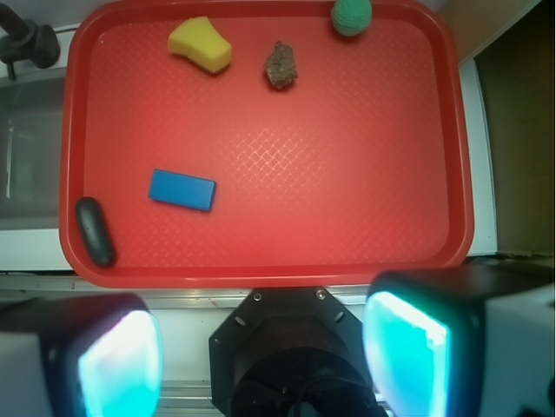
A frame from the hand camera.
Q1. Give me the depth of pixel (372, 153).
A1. 28.9 centimeters

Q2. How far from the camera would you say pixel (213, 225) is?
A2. 28.5 centimeters

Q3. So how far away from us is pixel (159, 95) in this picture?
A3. 29.3 centimeters

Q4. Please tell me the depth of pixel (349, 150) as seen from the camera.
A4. 28.9 centimeters

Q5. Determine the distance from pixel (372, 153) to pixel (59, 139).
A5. 33.0 centimeters

